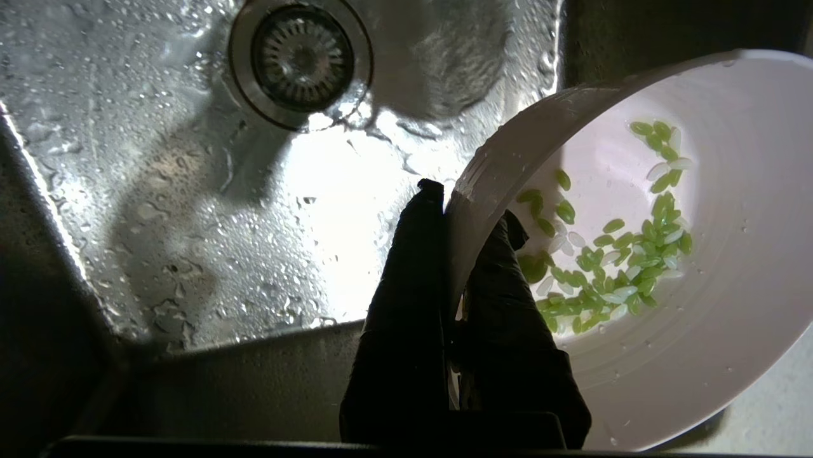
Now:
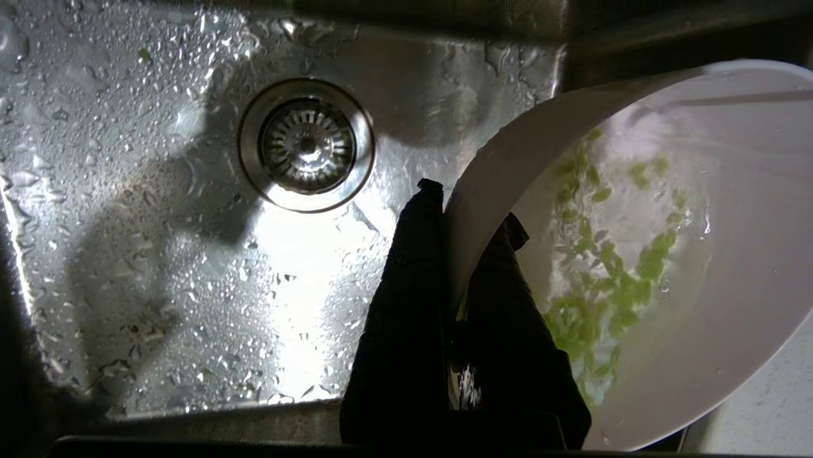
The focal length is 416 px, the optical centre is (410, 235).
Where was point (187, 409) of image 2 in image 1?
[237, 340]
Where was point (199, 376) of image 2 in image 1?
[242, 308]
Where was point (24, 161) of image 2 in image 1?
[34, 114]
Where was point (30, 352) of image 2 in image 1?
[87, 298]
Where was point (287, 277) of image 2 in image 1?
[306, 200]
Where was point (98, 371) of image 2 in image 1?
[151, 311]
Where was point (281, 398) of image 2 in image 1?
[322, 321]
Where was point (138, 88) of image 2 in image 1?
[120, 21]
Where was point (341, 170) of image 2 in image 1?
[342, 81]
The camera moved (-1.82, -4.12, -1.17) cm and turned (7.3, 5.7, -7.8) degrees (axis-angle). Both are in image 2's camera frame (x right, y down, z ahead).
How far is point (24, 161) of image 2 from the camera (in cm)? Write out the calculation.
In image 1: (34, 114)
Lens distortion: small
Without the rotation = (34, 114) rotated by (-7.3, -5.7, 7.8) degrees = (-13, 106)
Disparity in y = 106 - 161 = -55 px
Pixels from centre = 106 - 235 = -129 px
Depth = (focal length · move down - pixels from centre · move ahead) / disparity = (416 · (-4.12) - (-129) · (-1.17)) / (-55) = (-1713.92 - 150.93) / (-55) = -1864.85 / (-55) = 33.9 cm
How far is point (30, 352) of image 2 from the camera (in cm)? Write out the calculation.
In image 1: (87, 298)
Lens distortion: small
Without the rotation = (87, 298) rotated by (-7.3, -5.7, 7.8) degrees = (-4, 309)
Disparity in y = 309 - 352 = -43 px
Pixels from centre = 309 - 235 = 74 px
Depth = (focal length · move down - pixels from centre · move ahead) / disparity = (416 · (-4.12) - 74 · (-1.17)) / (-43) = (-1713.92 - (-86.58)) / (-43) = -1627.34 / (-43) = 37.8 cm
